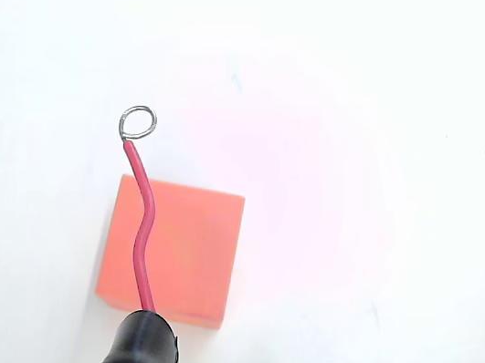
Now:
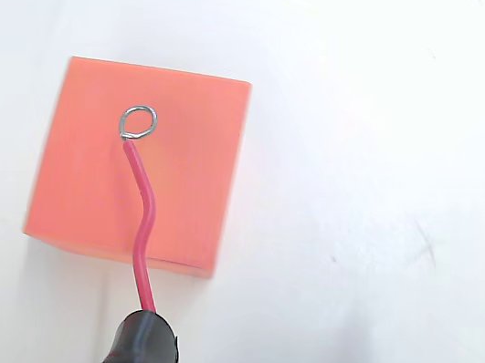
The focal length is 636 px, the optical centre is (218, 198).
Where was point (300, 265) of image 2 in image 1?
[278, 319]
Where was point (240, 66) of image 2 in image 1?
[237, 175]
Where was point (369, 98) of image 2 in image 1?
[331, 198]
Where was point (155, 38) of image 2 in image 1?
[175, 153]
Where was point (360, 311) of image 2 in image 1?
[321, 352]
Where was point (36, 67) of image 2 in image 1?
[85, 171]
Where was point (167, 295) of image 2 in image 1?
[183, 339]
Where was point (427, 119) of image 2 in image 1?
[374, 213]
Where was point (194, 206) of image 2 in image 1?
[205, 278]
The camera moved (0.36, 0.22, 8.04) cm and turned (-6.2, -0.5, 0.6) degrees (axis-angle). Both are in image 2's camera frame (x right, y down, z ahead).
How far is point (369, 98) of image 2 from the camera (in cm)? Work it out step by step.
In image 1: (331, 198)
Lens distortion: too large to triangulate
Depth ≈ 20.7 cm
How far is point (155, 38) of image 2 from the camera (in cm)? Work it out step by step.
In image 1: (175, 153)
Lens distortion: too large to triangulate
Depth ≈ 20.8 cm
